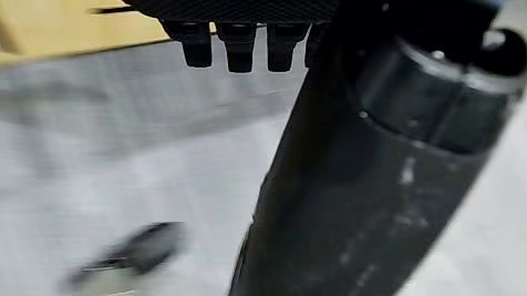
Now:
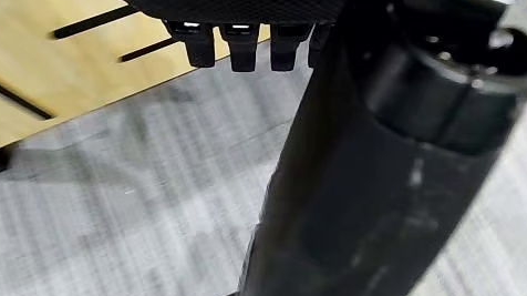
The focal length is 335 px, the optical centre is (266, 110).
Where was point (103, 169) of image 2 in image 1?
[50, 116]
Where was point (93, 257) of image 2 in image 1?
[23, 196]
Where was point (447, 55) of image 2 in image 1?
on the gripper
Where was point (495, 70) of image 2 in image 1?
on the gripper
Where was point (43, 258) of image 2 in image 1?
out of view
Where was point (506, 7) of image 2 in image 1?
on the gripper
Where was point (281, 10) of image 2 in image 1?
on the gripper
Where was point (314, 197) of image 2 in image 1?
on the gripper
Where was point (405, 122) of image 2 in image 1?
on the gripper
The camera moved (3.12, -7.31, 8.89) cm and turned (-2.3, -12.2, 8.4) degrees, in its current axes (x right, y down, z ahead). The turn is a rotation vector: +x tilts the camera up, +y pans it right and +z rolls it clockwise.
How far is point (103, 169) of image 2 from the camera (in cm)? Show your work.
Same point in image 1: (50, 116)
Lens distortion: small
With the camera's turn undone = (50, 116) rotated by (2.3, 12.2, -8.4) degrees = (142, 126)
Disparity in y = 126 - 169 = -43 px
Pixels from centre = 126 - 110 = 16 px
Depth = (focal length * move down - pixels from centre * move ahead) / disparity = (335 * (-7.31) - 16 * 8.89) / (-43) = (-2448.85 - 142.24) / (-43) = -2591.09 / (-43) = 60.3 cm
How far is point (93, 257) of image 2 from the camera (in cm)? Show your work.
Same point in image 1: (23, 196)
Lens distortion: small
With the camera's turn undone = (23, 196) rotated by (2.3, 12.2, -8.4) degrees = (132, 199)
Disparity in y = 199 - 257 = -58 px
Pixels from centre = 199 - 110 = 89 px
Depth = (focal length * move down - pixels from centre * move ahead) / disparity = (335 * (-7.31) - 89 * 8.89) / (-58) = (-2448.85 - 791.21) / (-58) = -3240.06 / (-58) = 55.9 cm
